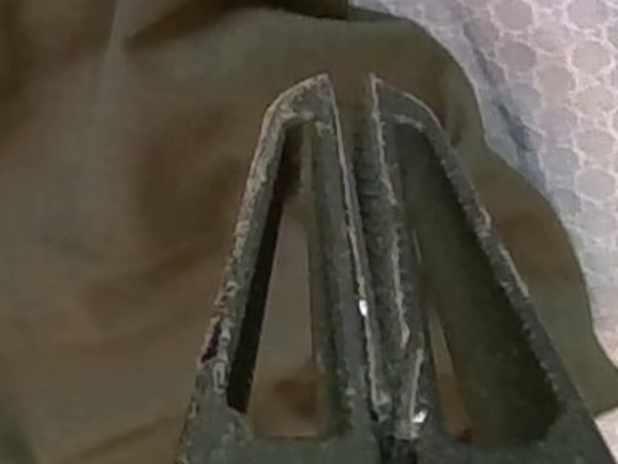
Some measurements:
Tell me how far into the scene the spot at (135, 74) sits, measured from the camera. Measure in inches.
Approximately 6.4 in.

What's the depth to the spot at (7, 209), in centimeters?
I'd say 21.1 cm.

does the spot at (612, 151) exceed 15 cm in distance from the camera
yes

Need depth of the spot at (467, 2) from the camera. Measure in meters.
0.186 m from the camera.

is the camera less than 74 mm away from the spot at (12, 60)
no

